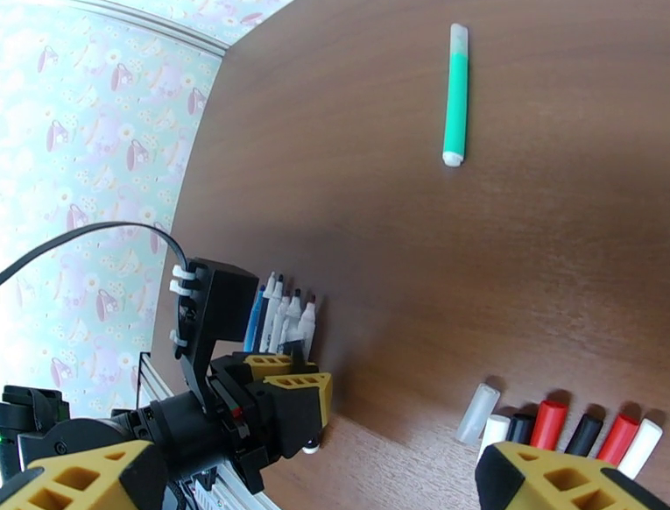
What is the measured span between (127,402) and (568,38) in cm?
95.5

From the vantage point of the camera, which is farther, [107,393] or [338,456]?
[107,393]

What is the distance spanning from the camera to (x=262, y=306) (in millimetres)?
367

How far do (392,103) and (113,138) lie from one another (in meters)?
0.613

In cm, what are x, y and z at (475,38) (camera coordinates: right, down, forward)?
(11.8, -18.4, 25.1)

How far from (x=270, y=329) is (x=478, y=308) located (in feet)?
0.677

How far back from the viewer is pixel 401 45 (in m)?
0.313

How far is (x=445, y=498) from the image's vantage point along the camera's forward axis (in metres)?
0.200

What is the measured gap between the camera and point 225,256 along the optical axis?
1.575ft

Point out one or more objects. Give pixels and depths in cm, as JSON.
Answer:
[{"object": "green pen", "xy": [456, 95], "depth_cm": 24.5}, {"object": "pen caps", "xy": [559, 428], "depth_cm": 15.5}]

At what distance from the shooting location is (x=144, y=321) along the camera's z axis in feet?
2.346

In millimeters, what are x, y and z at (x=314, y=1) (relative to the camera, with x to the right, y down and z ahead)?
(-30, -398, 468)

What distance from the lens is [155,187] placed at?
0.708 metres

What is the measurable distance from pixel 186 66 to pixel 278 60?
358 mm

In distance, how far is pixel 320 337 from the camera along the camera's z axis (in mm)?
319

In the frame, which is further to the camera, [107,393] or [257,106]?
[107,393]

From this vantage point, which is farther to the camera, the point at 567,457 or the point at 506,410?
the point at 506,410

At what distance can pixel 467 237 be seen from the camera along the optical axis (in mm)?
236
